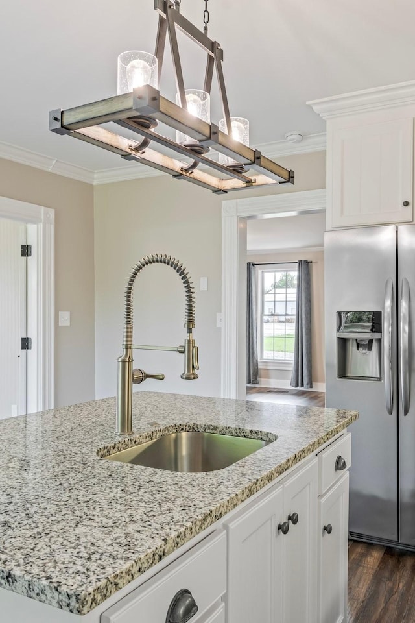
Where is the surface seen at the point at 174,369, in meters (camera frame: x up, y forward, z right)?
(-0.50, 4.45, -0.29)

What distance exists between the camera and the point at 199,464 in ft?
5.90

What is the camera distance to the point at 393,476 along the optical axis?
2.87 meters

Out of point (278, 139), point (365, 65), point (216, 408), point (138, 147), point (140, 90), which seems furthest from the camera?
point (278, 139)

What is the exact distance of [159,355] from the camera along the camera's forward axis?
4547mm

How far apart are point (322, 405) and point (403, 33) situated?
19.1 feet

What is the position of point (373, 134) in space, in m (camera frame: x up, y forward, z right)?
(1.04, 3.02, 0.98)

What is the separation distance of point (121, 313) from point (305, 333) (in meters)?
4.94

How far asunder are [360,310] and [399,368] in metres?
0.39

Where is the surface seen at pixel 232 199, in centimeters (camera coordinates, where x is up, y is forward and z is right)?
(89, 412, 20)

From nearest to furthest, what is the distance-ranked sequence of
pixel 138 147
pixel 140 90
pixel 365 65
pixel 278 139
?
pixel 140 90, pixel 138 147, pixel 365 65, pixel 278 139

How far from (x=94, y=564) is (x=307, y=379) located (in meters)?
8.53

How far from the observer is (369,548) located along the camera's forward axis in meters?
2.87

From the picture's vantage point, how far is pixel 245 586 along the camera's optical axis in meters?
1.18

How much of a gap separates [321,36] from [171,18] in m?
1.12

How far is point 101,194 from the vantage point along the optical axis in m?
4.86

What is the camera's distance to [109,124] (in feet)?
11.6

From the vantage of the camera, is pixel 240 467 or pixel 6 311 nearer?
pixel 240 467

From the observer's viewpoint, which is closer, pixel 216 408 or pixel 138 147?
pixel 138 147

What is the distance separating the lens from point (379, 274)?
291cm

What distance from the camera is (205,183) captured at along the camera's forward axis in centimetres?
201

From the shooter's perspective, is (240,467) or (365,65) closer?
(240,467)

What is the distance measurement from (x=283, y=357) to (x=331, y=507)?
780 centimetres
